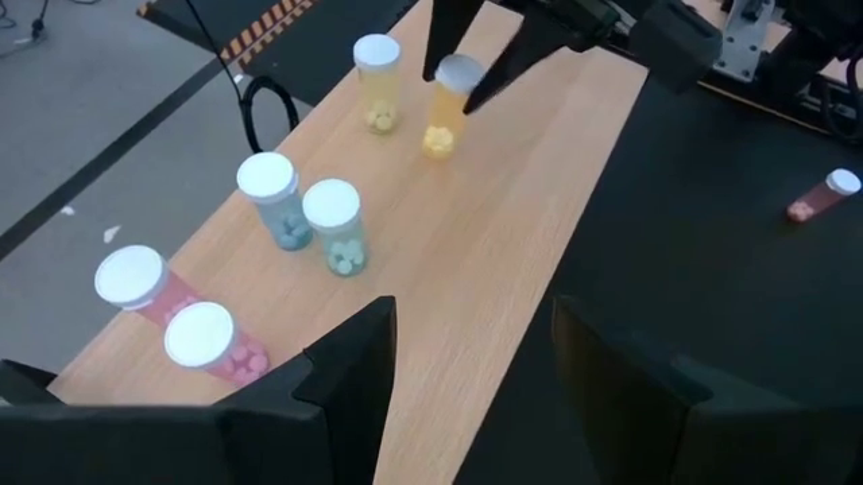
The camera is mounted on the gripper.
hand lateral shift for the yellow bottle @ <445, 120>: 0.4 cm to the left.
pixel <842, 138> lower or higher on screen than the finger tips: Higher.
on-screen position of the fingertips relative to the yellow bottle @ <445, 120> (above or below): Below.
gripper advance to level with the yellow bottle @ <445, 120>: 18.0 cm.
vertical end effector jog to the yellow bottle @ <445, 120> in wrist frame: 3.7 cm up.
